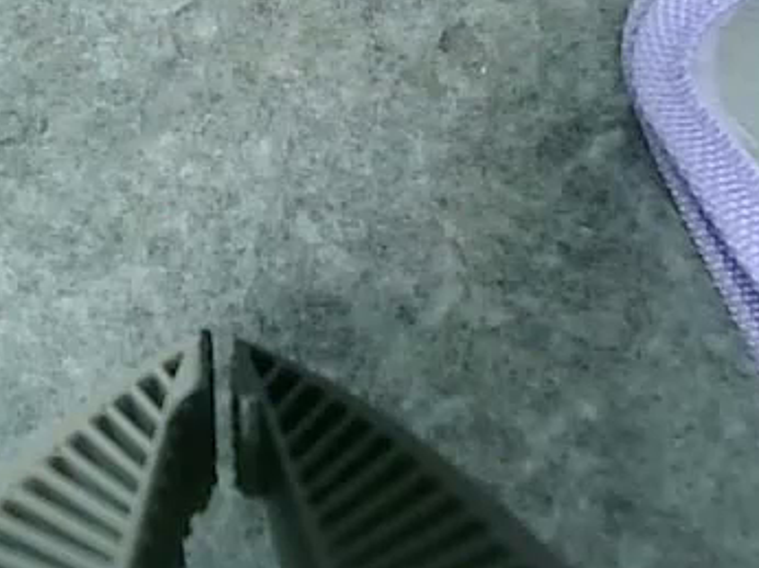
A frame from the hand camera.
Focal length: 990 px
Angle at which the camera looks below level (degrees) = 77
